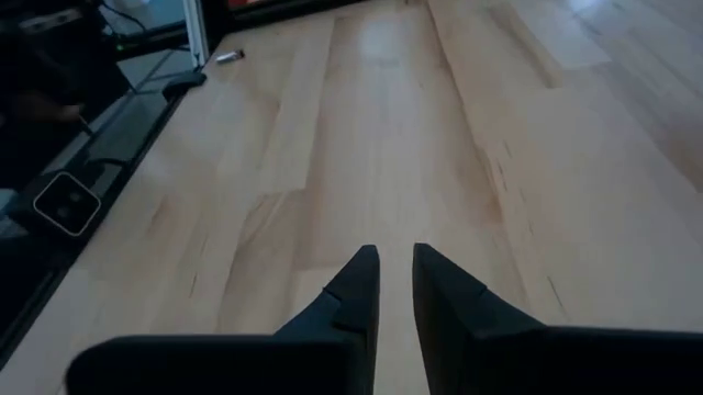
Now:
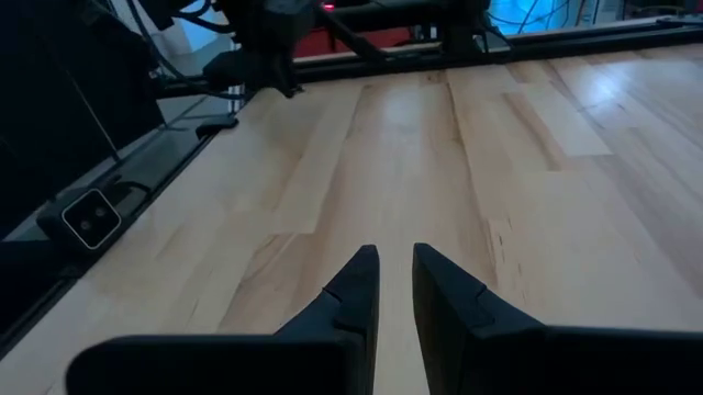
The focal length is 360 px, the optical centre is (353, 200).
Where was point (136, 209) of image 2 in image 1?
[113, 186]
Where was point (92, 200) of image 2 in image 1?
[63, 185]
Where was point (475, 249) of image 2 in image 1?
[474, 183]
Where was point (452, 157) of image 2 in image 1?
[440, 86]
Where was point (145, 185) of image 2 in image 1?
[119, 160]
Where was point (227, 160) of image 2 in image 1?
[202, 121]
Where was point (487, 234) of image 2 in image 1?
[485, 165]
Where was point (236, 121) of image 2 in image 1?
[204, 76]
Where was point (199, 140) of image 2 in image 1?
[168, 103]
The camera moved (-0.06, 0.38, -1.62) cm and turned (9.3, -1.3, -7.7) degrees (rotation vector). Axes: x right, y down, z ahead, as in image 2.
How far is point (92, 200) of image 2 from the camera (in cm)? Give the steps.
In image 1: (63, 185)
Lens distortion: small
With the camera's turn undone = (63, 185) rotated by (-9.3, 1.3, 7.7) degrees = (77, 206)
Parallax in x = 77 - 92 = -15 px
Pixels from centre = 77 - 353 = -276 px
Depth = (focal length * move right - pixels from centre * move ahead) / parallax = (360 * (-0.06) - (-276) * (-1.62)) / (-15) = (-21.6 - 447.12) / (-15) = -468.72 / (-15) = 31.2 cm
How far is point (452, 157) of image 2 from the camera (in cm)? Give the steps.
In image 1: (440, 86)
Lens distortion: small
With the camera's turn undone = (440, 86) rotated by (-9.3, 1.3, 7.7) degrees = (456, 160)
Parallax in x = 456 - 452 = 4 px, too small to triangulate
Estimated depth: about 37.2 cm
